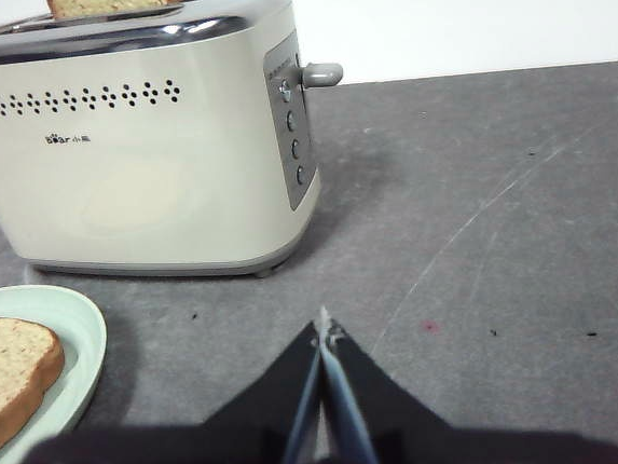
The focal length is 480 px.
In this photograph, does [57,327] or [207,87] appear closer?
[207,87]

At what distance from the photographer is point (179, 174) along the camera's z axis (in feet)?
1.047

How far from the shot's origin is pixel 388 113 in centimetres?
62.4

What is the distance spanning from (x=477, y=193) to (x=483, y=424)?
0.236 m

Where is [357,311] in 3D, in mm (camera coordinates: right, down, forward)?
(32, 52, 319)

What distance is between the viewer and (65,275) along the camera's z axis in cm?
40.8

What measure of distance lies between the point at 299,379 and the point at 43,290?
1.041ft

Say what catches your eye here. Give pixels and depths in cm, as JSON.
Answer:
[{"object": "dark table", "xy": [508, 230], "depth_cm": 37.0}, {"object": "cream toaster", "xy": [142, 144], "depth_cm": 31.0}, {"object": "mint-green plate", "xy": [72, 315], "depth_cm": 33.6}]

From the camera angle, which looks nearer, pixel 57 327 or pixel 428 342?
pixel 428 342

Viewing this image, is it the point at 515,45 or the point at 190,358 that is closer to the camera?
the point at 190,358

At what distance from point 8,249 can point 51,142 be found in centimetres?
19.3

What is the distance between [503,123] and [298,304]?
0.353 metres

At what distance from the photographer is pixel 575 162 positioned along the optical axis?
0.444 meters

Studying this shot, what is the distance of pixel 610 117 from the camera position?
51.6 centimetres

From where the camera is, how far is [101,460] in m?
0.053

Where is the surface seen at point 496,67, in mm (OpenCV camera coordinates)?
(273, -239, 706)

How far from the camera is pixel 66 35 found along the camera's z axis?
0.290m

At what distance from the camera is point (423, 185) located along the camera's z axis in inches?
17.76
